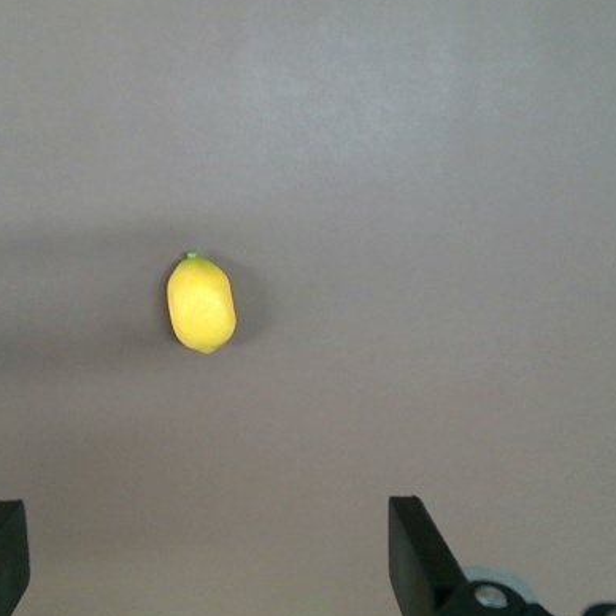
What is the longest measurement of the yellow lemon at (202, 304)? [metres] 0.094
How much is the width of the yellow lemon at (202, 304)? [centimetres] 6.3
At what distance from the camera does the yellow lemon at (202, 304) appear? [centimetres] 55.1
